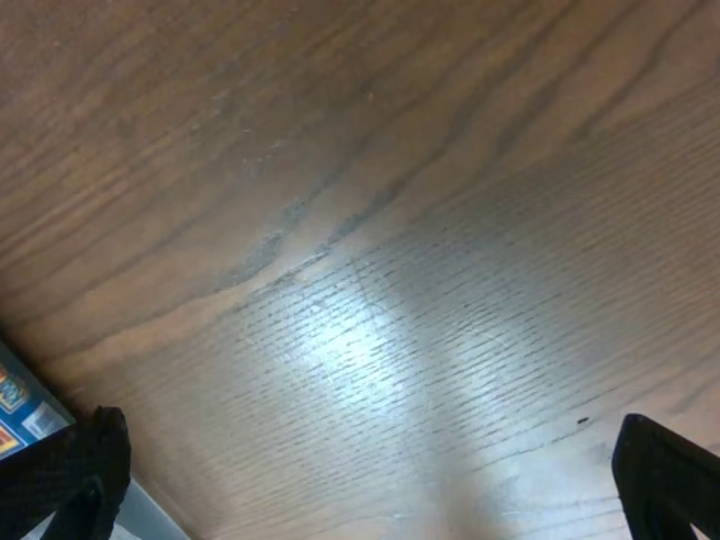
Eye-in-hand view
The barcode: still ahead of the fingertips after they advance 10 in in the direction they face?
Answer: No
Does the end effector need a leftward or rightward shift to align with the barcode?
Answer: Left
